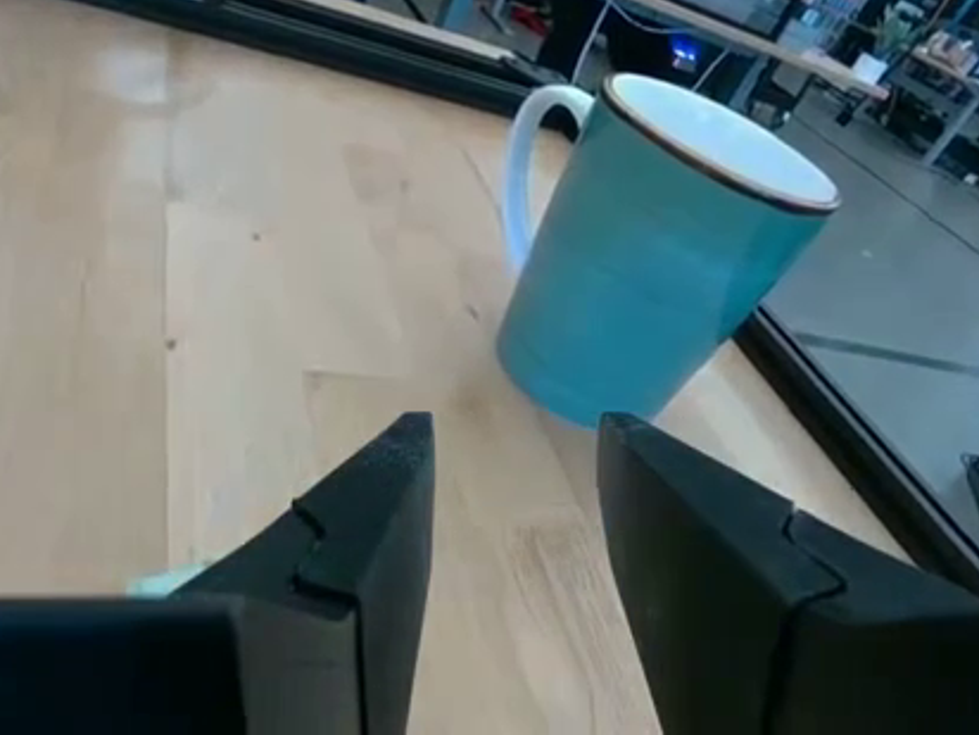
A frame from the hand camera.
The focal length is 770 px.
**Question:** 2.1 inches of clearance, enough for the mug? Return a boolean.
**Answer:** false

